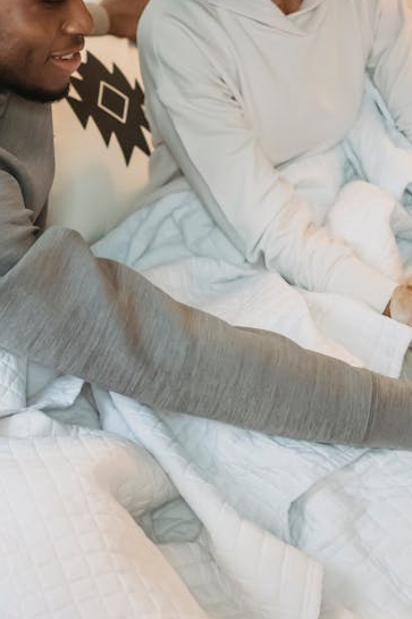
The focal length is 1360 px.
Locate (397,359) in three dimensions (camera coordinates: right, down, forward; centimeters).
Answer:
(21, 5, 149)

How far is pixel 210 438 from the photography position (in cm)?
141

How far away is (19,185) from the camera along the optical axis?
1472mm

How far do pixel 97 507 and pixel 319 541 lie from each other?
0.73 feet

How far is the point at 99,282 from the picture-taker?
4.30 ft

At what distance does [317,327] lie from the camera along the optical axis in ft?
5.00

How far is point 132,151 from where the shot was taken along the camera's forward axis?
1798 mm

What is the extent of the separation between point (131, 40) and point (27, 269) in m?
0.76

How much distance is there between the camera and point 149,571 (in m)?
1.24

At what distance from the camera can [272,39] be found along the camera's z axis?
170cm

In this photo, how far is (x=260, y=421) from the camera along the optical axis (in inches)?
53.5

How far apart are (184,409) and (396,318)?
320 mm

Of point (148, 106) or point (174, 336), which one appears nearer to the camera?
point (174, 336)

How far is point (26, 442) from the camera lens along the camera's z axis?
1.35m

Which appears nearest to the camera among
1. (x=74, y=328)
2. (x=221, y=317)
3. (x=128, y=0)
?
(x=74, y=328)

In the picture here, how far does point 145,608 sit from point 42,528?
0.13 metres

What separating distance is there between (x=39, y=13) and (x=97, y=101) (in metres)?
0.42

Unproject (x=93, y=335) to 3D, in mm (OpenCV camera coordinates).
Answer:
(-108, 25, 1310)

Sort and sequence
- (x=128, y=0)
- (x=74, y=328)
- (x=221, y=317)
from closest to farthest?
(x=74, y=328) → (x=221, y=317) → (x=128, y=0)

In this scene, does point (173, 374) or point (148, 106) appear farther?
point (148, 106)

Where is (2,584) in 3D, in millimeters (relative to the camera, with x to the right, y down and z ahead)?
(-176, 237, 1202)

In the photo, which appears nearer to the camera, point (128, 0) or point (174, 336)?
point (174, 336)

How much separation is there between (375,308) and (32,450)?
1.49 ft
